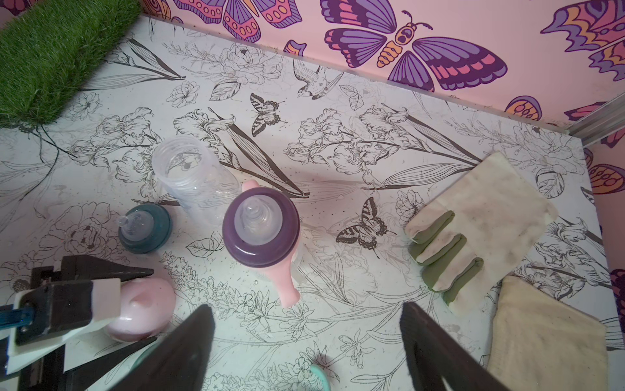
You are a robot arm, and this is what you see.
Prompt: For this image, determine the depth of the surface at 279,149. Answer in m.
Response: 0.388 m

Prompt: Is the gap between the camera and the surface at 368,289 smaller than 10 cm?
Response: no

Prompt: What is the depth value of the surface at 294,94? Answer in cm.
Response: 43.7 cm

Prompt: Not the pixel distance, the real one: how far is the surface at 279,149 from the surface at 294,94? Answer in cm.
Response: 12.5 cm

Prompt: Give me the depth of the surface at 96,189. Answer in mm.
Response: 347 mm

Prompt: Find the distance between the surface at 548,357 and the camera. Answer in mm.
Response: 275 mm

